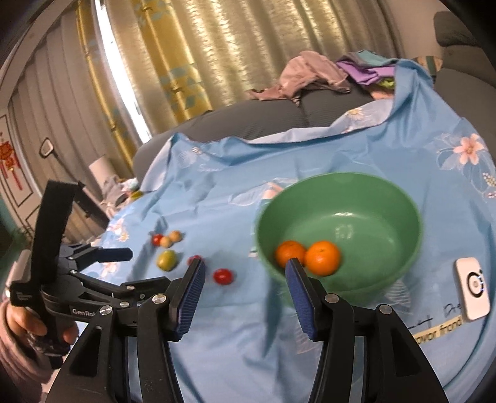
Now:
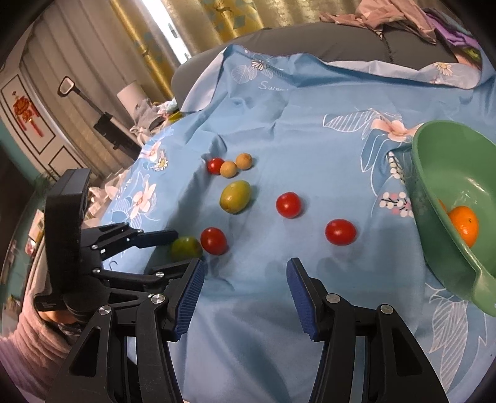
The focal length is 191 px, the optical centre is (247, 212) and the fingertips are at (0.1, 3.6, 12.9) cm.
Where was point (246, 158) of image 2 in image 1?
[176, 234]
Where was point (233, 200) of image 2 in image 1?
[164, 262]
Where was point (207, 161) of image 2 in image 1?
[153, 236]
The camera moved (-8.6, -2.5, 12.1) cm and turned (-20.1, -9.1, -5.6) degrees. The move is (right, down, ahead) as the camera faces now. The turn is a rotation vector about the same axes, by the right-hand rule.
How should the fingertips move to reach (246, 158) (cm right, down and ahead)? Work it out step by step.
Match in image 1: (176, 234)
Lens distortion: too large to triangulate
Depth ≈ 28.3 cm
Right of the camera ≈ -0.1 cm
Down from the camera ≈ -8.2 cm
Offset = (right, down, depth) - fingertips = (-0.1, -8.2, 28.3) - (0.1, 3.6, 12.9) = (-0.2, -11.8, 15.4) cm
If I closed now, would that point be between the fingertips? no
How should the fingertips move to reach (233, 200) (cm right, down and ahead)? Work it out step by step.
Match in image 1: (164, 262)
Lens distortion: too large to triangulate
Depth ≈ 23.1 cm
Right of the camera = (x - centre x) · depth / focal length = (233 - 247) · 23.1 / 191 = -1.7 cm
Down from the camera = (y - centre y) · depth / focal length = (200 - 212) · 23.1 / 191 = -1.5 cm
Offset = (right, down, depth) - fingertips = (-1.7, -1.5, 23.1) - (0.1, 3.6, 12.9) = (-1.8, -5.1, 10.2) cm
If I closed now, would that point be between the fingertips? no
